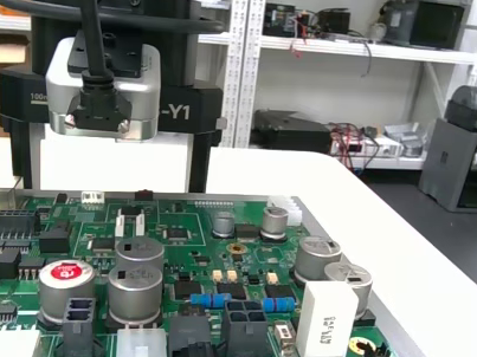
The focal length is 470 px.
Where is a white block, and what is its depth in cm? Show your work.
Location: (328, 316)
Edge pixels: (299, 318), (352, 328)
Size in the image = sqrt((352 - 299)^2 + (328 - 318)^2) = 54 px
True size ≈ 1.6 cm
Depth = focal length * true size / size in the image = 470 * 1.6 / 54 = 13.9 cm
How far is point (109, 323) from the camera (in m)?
0.155
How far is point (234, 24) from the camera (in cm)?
221.3
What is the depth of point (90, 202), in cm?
25.2
